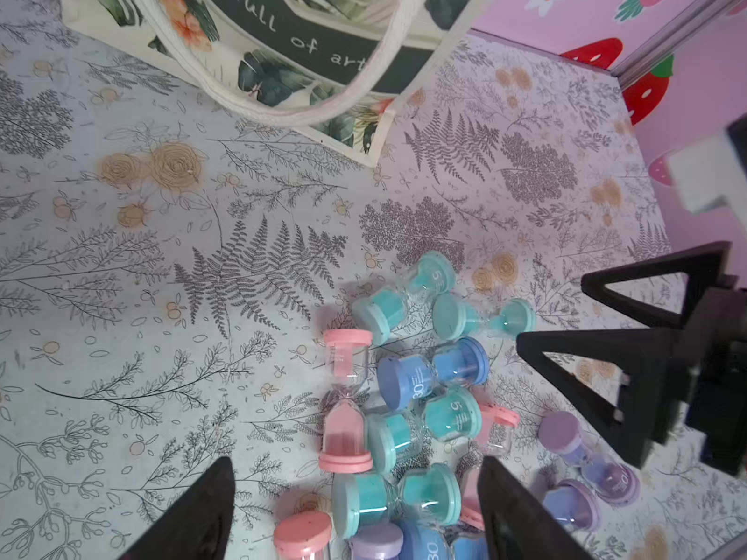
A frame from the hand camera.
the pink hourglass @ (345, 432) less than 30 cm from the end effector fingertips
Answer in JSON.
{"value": true}
